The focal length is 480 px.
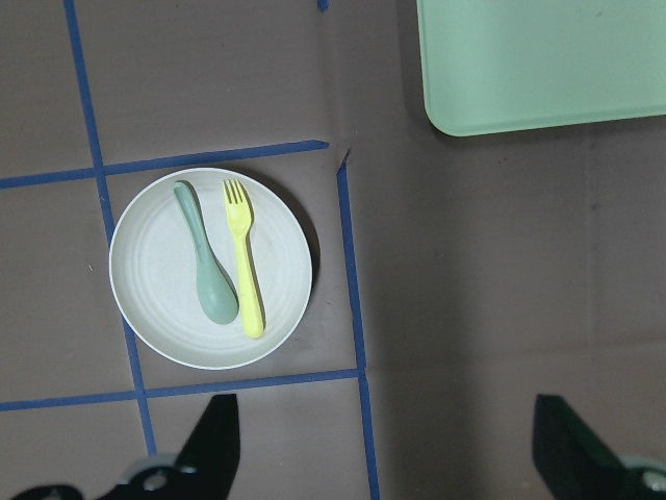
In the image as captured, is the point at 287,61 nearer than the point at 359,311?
Yes

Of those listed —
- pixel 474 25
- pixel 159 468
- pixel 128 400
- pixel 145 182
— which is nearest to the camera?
pixel 159 468

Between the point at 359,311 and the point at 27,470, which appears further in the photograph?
the point at 27,470

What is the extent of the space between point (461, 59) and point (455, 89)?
0.027m

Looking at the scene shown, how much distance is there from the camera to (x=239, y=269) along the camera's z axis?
18.98 inches

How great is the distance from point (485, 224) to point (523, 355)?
143 millimetres

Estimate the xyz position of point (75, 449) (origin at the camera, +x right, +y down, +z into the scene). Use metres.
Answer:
(-0.284, 0.216, 0.526)

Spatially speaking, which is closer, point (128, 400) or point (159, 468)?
point (159, 468)

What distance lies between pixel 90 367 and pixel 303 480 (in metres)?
0.259

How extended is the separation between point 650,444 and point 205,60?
0.604m

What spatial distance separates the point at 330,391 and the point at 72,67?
413mm

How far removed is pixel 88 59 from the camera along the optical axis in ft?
1.524

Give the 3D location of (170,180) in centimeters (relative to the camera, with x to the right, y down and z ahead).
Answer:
(-15.9, -6.8, 46.3)

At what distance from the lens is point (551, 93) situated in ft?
1.496

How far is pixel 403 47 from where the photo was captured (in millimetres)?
457

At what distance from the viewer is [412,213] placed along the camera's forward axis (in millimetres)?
481

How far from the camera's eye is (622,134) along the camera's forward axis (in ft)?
1.524

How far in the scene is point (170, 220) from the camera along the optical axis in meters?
0.484

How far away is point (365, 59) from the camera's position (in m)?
0.459

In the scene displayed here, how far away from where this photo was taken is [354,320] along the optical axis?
0.499 meters

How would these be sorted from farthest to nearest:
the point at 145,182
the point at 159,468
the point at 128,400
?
the point at 128,400
the point at 145,182
the point at 159,468

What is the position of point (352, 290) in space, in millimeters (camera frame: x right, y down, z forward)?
(17, 39, 494)

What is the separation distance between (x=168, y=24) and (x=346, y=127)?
0.195 m
